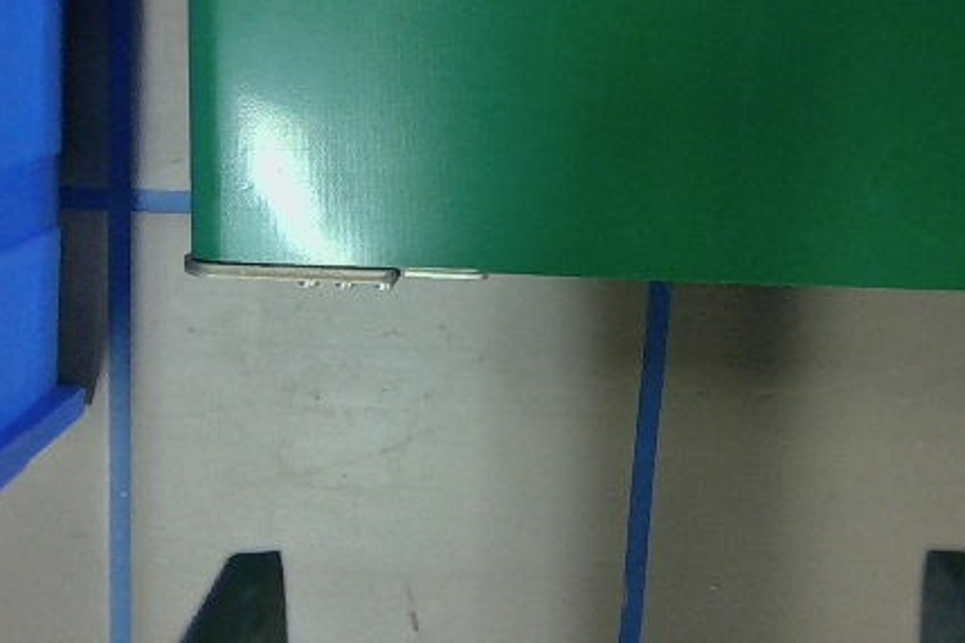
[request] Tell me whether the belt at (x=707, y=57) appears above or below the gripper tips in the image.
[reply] Above.
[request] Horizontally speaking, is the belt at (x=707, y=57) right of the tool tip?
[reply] yes
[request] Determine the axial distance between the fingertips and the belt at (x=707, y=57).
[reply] Roughly 22.8 cm.
